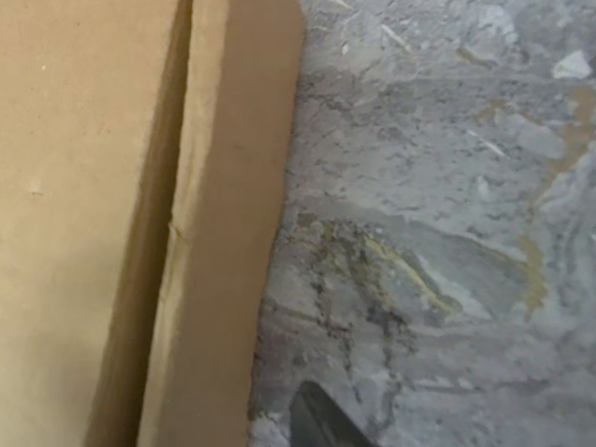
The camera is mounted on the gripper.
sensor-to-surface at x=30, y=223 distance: 4.6 inches
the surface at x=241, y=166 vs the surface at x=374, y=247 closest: The surface at x=241, y=166
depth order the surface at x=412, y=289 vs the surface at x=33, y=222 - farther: The surface at x=412, y=289
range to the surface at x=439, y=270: 5.6 inches
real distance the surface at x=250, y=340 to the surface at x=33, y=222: 2.6 inches
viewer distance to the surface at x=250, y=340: 5.9 inches
